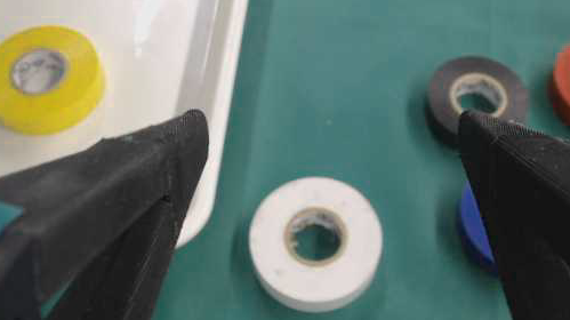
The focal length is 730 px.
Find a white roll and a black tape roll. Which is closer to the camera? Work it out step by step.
White roll: at (308, 285), depth ≈ 40.1 cm
Black tape roll: at (464, 76), depth ≈ 48.1 cm
Depths: 40.1 < 48.1
Closer: white roll
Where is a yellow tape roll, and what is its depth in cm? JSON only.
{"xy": [42, 78], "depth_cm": 47.2}
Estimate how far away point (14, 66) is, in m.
0.466
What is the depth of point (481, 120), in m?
0.149
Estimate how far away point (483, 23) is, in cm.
52.9
